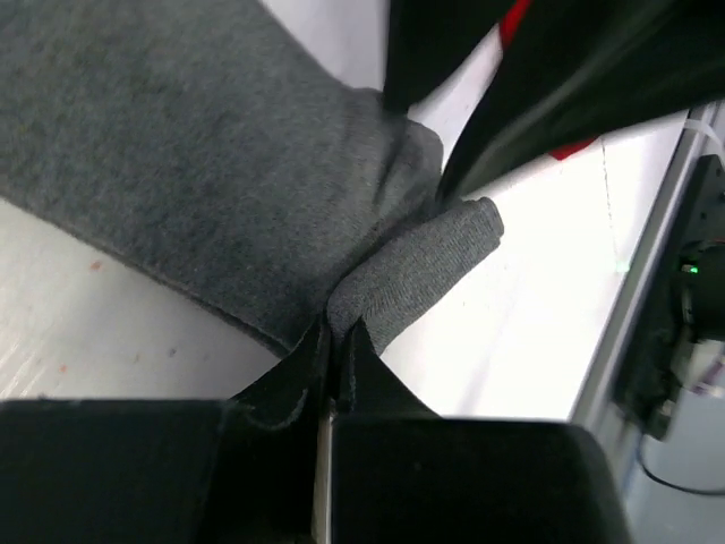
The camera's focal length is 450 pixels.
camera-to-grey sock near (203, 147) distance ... 13.1 cm
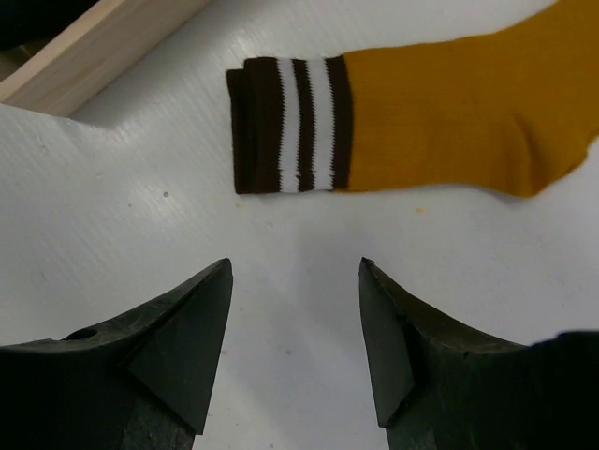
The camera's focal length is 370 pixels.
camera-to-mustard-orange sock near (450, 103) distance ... 20.3 cm
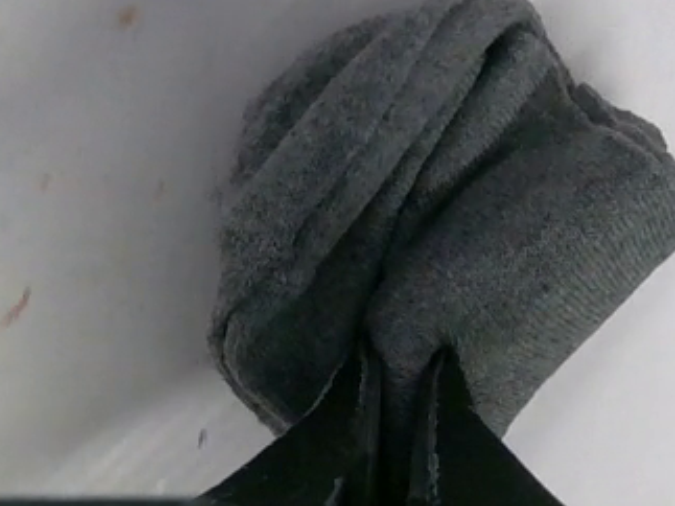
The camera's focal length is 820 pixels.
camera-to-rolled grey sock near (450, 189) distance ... 14.5 cm
